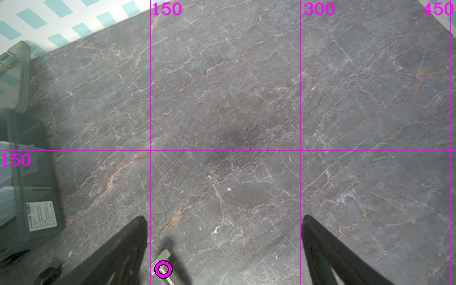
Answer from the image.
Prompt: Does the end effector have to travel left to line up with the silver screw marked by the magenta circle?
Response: Yes

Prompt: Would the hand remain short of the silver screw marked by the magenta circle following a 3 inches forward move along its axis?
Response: No

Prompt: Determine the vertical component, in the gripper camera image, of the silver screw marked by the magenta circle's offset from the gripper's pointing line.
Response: 4.6 inches down

